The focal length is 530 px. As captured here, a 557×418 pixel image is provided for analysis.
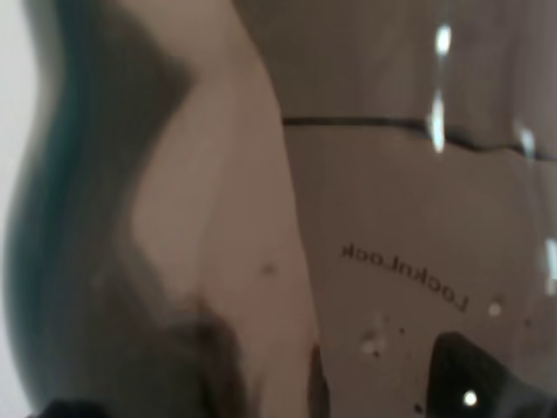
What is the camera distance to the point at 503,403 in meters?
0.086

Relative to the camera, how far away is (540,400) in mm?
88

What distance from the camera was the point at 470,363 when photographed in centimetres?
9.8
